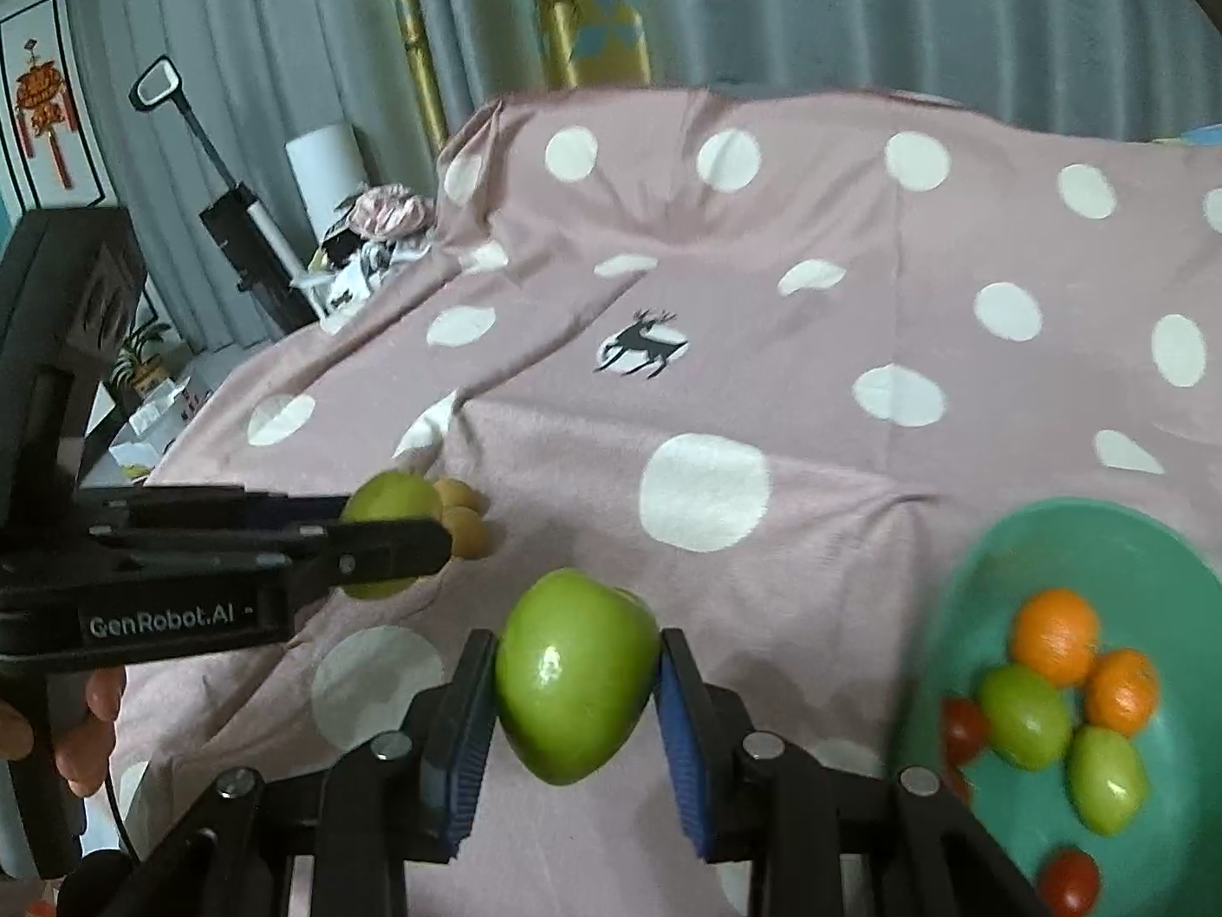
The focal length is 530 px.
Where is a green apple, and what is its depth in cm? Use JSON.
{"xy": [580, 643], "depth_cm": 9.9}
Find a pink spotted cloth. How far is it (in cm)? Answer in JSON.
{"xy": [744, 361], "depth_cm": 36.8}
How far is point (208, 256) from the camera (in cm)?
150.0
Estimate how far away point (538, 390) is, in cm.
36.5
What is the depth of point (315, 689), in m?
0.234
